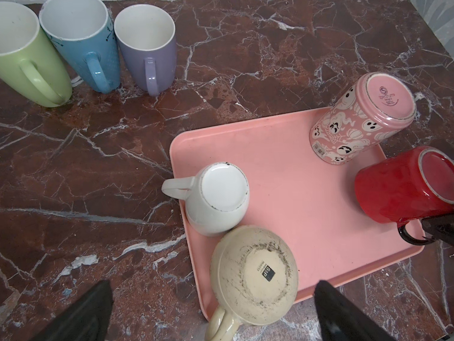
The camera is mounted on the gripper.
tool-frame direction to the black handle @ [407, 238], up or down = down
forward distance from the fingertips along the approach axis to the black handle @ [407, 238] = 16 cm
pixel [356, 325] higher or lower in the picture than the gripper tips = lower
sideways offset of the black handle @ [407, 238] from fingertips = right 28 cm
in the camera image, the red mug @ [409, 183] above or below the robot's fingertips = above
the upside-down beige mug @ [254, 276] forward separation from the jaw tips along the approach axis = 7 cm
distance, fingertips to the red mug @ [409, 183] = 29 cm
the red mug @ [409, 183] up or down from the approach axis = down
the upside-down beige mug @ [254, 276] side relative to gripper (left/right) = right
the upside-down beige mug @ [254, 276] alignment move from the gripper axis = right 4 cm / down 8 cm
